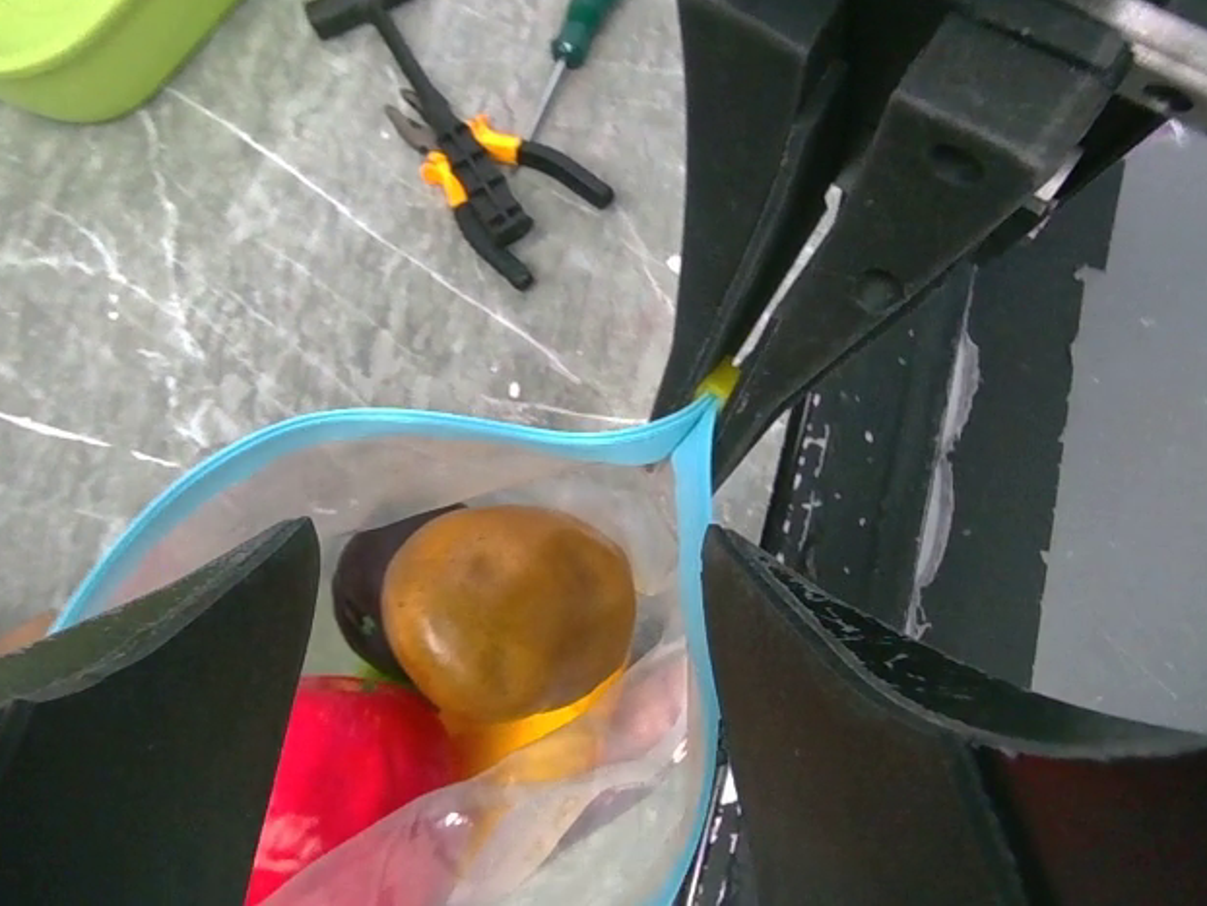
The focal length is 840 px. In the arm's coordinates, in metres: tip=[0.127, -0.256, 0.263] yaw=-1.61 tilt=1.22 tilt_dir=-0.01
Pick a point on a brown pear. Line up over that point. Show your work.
Brown pear: at (509, 604)
Spot straight below the gripper: (544, 604)
Offset right in the picture ~ -0.009 m
Offset up in the picture ~ 0.000 m
Picture right, in the arm's axes = (cos(yaw), sin(yaw)) = (cos(-1.61), sin(-1.61)) = (-0.039, -0.999)
Picture up, in the arm's axes = (-sin(yaw), cos(yaw)) = (0.999, -0.039)
Move = offset right * picture right + offset up * picture up = -0.009 * (-0.039, -0.999) + 0.000 * (0.999, -0.039) = (0.000, 0.009) m
Goal = tip + move = (0.127, -0.256) + (0.000, 0.009) = (0.127, -0.247) m
Length of the move = sqrt(0.000**2 + 0.009**2) = 0.009 m
Lined up already (within 0.02 m)? 0.009 < 0.02, so yes
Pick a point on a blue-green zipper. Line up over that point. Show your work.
Blue-green zipper: at (385, 427)
Spot straight below the gripper: (544, 604)
Offset right in the picture ~ -0.030 m
Offset up in the picture ~ 0.030 m
Picture right, in the arm's axes = (cos(yaw), sin(yaw)) = (cos(-1.61), sin(-1.61)) = (-0.039, -0.999)
Picture up, in the arm's axes = (-sin(yaw), cos(yaw)) = (0.999, -0.039)
Move = offset right * picture right + offset up * picture up = -0.030 * (-0.039, -0.999) + 0.030 * (0.999, -0.039) = (0.031, 0.029) m
Goal = tip + move = (0.127, -0.256) + (0.031, 0.029) = (0.158, -0.227) m
Length of the move = sqrt(0.031**2 + 0.029**2) = 0.042 m
Lined up already (within 0.02 m)? 0.042 >= 0.02, so no
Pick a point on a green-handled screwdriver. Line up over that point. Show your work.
Green-handled screwdriver: at (579, 22)
Spot straight below the gripper: (544, 604)
Offset right in the picture ~ 0.005 m
Offset up in the picture ~ 0.337 m
Picture right, in the arm's axes = (cos(yaw), sin(yaw)) = (cos(-1.61), sin(-1.61)) = (-0.039, -0.999)
Picture up, in the arm's axes = (-sin(yaw), cos(yaw)) = (0.999, -0.039)
Move = offset right * picture right + offset up * picture up = 0.005 * (-0.039, -0.999) + 0.337 * (0.999, -0.039) = (0.336, -0.018) m
Goal = tip + move = (0.127, -0.256) + (0.336, -0.018) = (0.463, -0.274) m
Length of the move = sqrt(0.336**2 + (-0.018)**2) = 0.336 m
Lined up already (within 0.02 m)? 0.336 >= 0.02, so no
